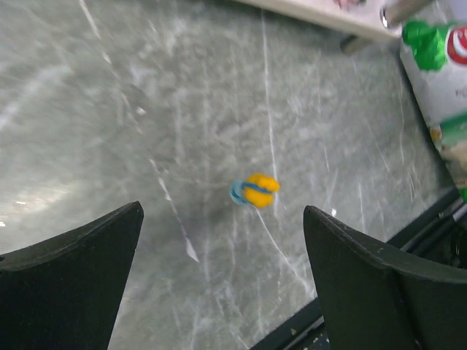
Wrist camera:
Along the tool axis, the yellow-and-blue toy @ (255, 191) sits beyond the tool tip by 7cm.
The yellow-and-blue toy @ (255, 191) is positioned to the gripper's right.
